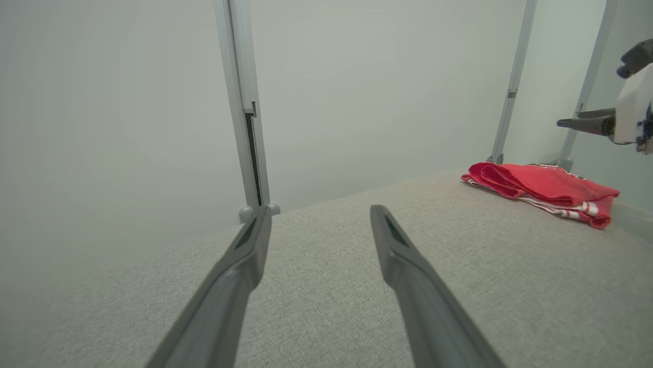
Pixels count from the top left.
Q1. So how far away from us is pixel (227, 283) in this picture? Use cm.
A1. 6.8 cm.

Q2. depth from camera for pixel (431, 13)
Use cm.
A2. Roughly 70.9 cm.

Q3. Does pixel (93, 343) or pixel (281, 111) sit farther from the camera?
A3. It's pixel (281, 111).

